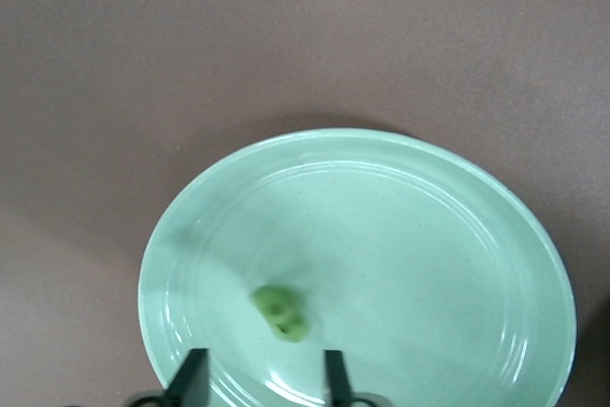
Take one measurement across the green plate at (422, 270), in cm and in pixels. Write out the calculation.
Actual size: about 19.1 cm
Edge pixels: (141, 328), (565, 270)
Size in pixels = sqrt((565 - 141)^2 + (328 - 270)^2) = 428 px
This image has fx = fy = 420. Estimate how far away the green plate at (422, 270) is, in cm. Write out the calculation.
Distance from the camera = focal length * actual size / size in pixels = 420 * 19.1 / 428 = 18.7 cm
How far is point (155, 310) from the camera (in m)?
0.209
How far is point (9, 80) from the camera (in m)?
0.205
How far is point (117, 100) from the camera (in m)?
0.198
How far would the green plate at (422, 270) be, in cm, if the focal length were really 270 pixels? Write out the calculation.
Distance from the camera = focal length * actual size / size in pixels = 270 * 19.1 / 428 = 12.0 cm
